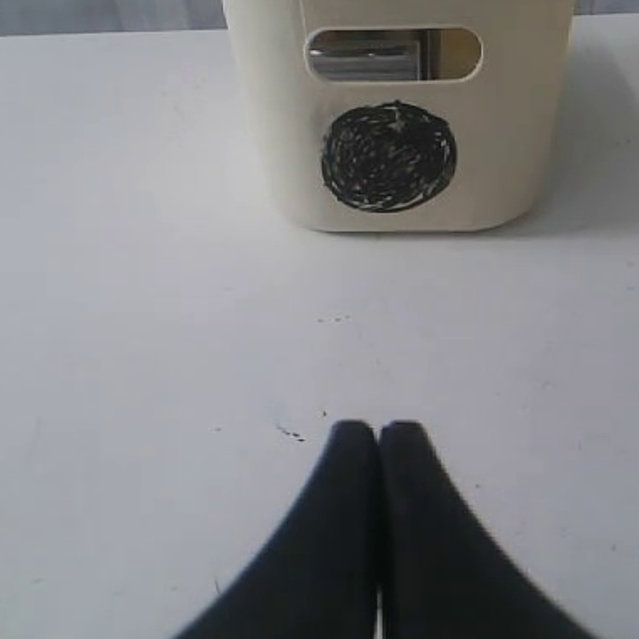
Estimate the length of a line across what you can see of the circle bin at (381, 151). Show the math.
Actual size ≈ 15.7 cm
Edges: (237, 64), (564, 64)
Size in the image = 564 - 237 = 327 px
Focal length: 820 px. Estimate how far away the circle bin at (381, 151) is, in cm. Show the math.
Depth = focal length × actual size / size in the image = 820 × 15.7 / 327 = 39.4 cm
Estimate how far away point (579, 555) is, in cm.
28.0
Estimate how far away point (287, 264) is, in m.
0.426
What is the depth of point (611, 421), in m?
0.329
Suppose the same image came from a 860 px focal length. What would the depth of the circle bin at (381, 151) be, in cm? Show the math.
Depth = focal length × actual size / size in the image = 860 × 15.7 / 327 = 41.3 cm
